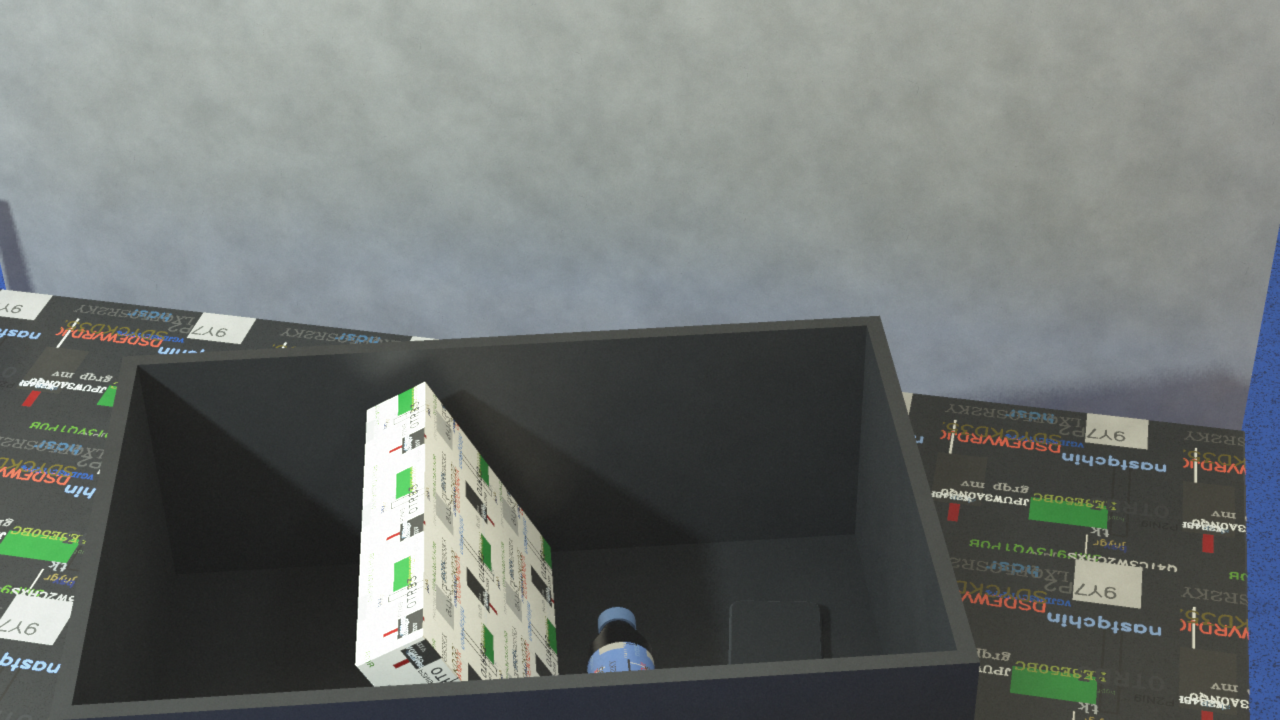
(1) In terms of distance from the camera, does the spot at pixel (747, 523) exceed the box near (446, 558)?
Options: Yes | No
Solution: Yes
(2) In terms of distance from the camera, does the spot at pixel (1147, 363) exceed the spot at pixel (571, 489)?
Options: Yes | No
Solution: Yes
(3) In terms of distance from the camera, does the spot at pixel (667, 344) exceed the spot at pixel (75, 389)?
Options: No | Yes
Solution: No
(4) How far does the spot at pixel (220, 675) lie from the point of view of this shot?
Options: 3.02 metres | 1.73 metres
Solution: 1.73 metres
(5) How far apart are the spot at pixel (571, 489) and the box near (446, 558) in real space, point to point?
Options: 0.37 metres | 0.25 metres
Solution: 0.25 metres
